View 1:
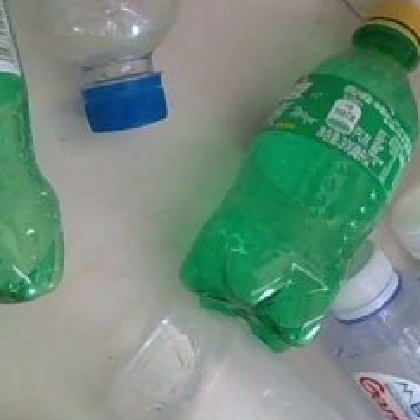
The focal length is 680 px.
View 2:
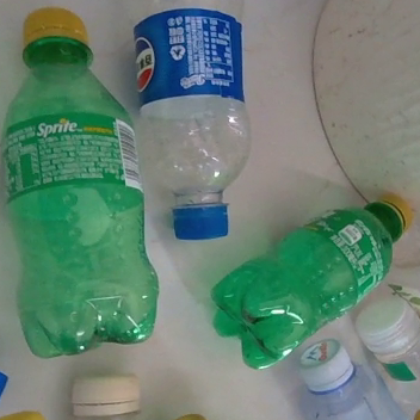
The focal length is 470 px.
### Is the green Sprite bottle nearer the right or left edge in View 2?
left

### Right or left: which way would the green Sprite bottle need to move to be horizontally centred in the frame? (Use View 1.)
left

